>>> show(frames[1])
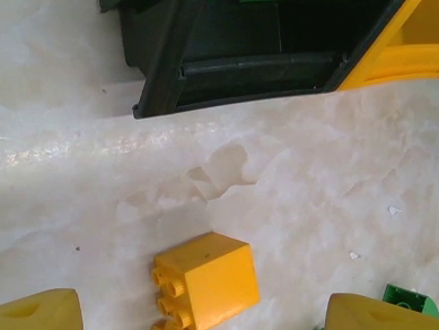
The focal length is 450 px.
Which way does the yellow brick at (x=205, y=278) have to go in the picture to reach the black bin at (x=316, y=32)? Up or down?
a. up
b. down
a. up

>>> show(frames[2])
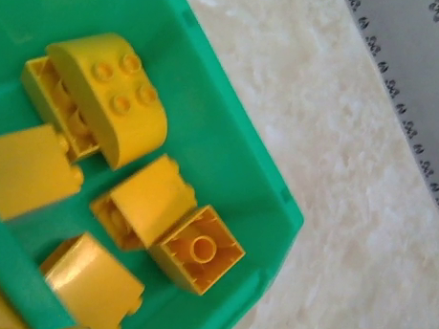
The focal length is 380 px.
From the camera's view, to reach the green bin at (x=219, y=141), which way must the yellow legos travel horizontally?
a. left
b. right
b. right

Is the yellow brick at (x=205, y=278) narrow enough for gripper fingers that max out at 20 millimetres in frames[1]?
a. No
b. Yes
a. No

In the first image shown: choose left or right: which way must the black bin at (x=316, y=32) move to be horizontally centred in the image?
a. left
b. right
a. left

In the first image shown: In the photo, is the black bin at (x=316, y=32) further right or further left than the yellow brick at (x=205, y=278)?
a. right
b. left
a. right

